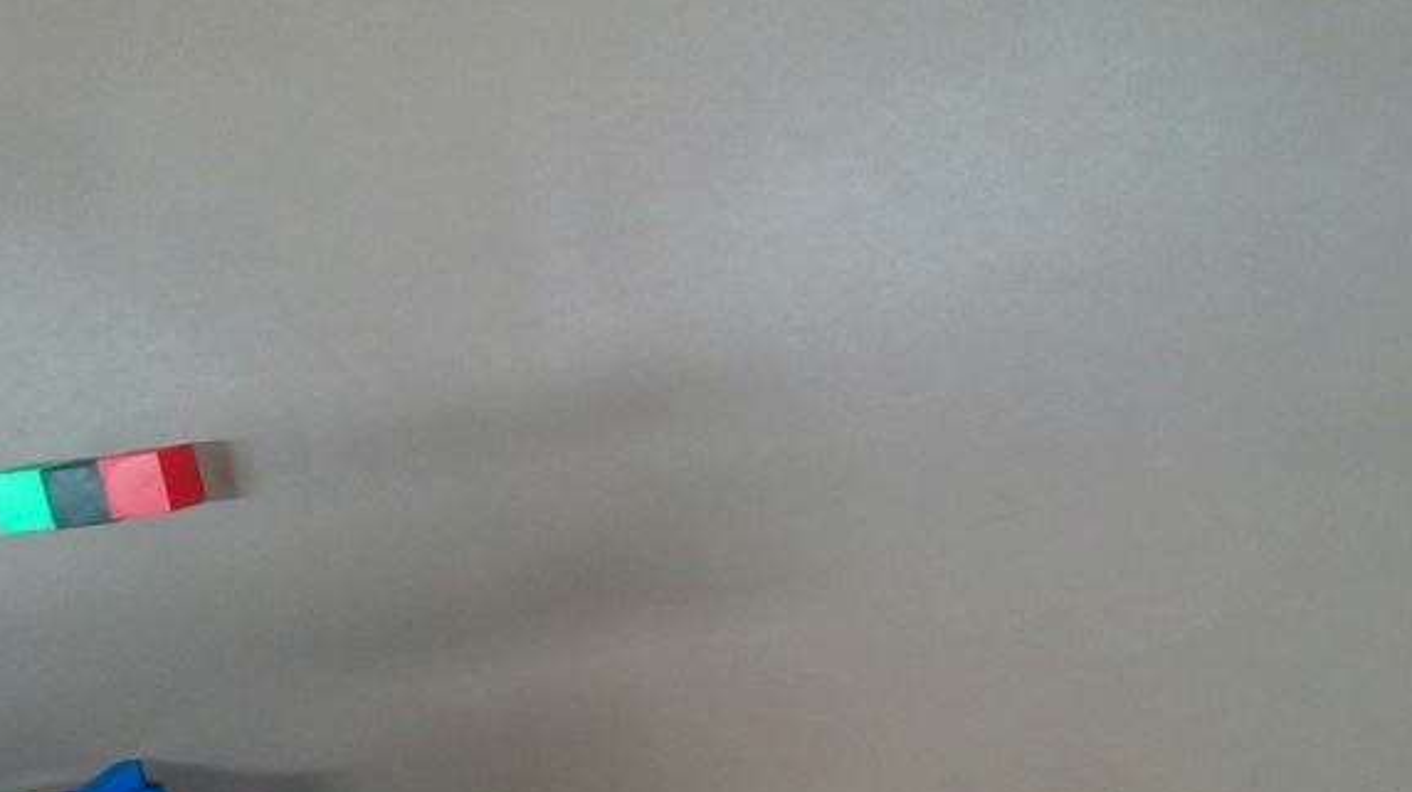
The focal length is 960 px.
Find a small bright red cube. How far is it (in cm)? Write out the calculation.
Position in the image: (151, 479)
Endpoints: (146, 449), (158, 515)
Apparent size = √((158 - 146)² + (515 - 449)²) = 67 px
Physical size ≈ 3.7 cm
Depth = focal length × physical size / apparent size = 960 × 3.7 / 67 = 53.0 cm
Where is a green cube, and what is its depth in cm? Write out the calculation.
Position in the image: (13, 492)
Endpoints: (12, 469), (25, 532)
Apparent size = √((25 - 12)² + (532 - 469)²) = 64 px
Physical size ≈ 3.6 cm
Depth = focal length × physical size / apparent size = 960 × 3.6 / 64 = 54.0 cm
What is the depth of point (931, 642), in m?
0.575
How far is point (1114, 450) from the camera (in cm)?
54.6
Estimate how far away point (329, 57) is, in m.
0.512
